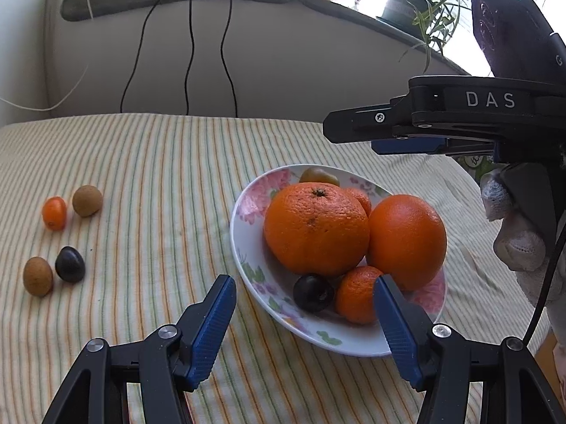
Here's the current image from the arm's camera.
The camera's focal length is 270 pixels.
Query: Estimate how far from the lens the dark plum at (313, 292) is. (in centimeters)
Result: ~15.1 centimeters
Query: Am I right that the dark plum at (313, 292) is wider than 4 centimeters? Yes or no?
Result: no
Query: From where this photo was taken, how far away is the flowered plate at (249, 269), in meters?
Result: ~0.152 meters
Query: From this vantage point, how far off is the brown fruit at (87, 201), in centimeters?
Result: ~15.7 centimeters
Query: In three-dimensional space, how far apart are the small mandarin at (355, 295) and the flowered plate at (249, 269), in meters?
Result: ~0.065 meters
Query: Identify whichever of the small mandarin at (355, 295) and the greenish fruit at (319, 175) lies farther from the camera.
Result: the greenish fruit
